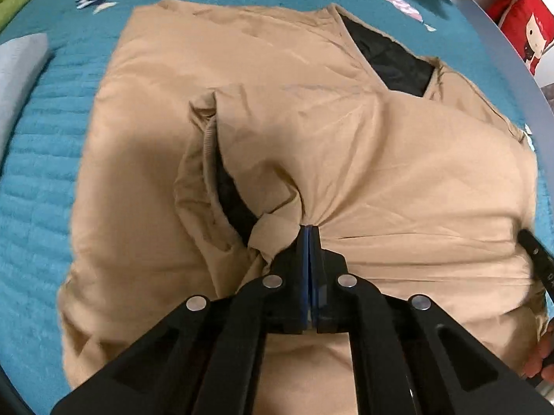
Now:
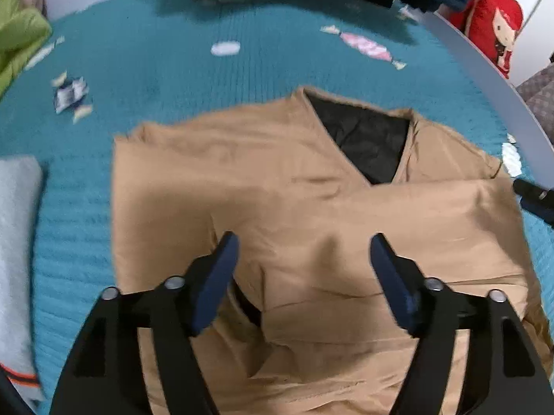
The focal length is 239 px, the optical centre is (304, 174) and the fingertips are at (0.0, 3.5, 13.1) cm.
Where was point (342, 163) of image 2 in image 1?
[367, 69]
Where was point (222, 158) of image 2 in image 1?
[246, 30]
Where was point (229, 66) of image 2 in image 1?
out of view
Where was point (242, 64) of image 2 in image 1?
out of view
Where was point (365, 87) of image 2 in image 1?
[394, 33]
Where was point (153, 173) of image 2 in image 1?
[169, 28]
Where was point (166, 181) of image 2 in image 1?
[181, 35]
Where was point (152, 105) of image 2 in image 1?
out of view
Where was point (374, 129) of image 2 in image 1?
[400, 60]
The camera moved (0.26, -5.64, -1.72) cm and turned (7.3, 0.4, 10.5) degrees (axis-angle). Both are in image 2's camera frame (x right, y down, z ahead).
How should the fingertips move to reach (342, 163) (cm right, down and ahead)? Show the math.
Same point in image 1: (367, 69)
Lens distortion: too large to triangulate
Depth ~ 19.1 cm
Right of the camera = (x - centre x) * depth / focal length = (342 - 304) * 19.1 / 239 = 3.0 cm
Down from the camera = (y - centre y) * depth / focal length = (163 - 174) * 19.1 / 239 = -0.9 cm
From the fingertips = (right, down, depth) - fingertips = (3.0, -0.9, 19.1) - (0.0, 3.5, 13.1) = (3.0, -4.4, 6.0) cm
Is that point where the fingertips would close? no
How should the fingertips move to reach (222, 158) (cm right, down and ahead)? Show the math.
Same point in image 1: (246, 30)
Lens distortion: too large to triangulate
Depth ~ 17.1 cm
Right of the camera ~ -6.1 cm
Down from the camera ~ -1.2 cm
From the fingertips = (right, down, depth) - fingertips = (-6.1, -1.2, 17.1) - (0.0, 3.5, 13.1) = (-6.1, -4.7, 4.0) cm
Is that point where the fingertips would close? no
